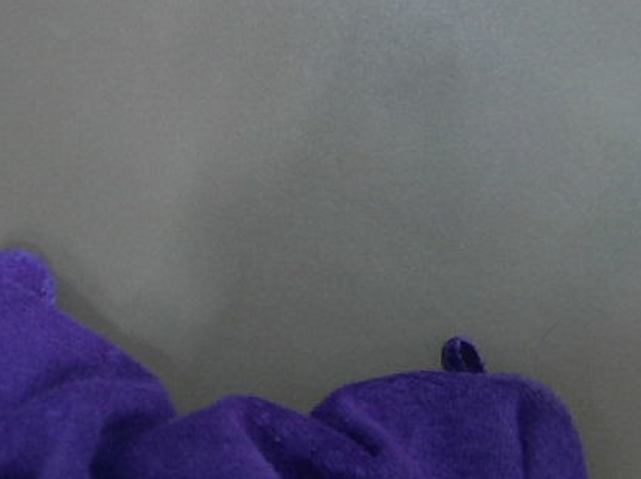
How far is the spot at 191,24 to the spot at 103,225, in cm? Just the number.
7
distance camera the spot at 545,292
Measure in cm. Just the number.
22
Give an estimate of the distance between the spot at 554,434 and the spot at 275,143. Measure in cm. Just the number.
11
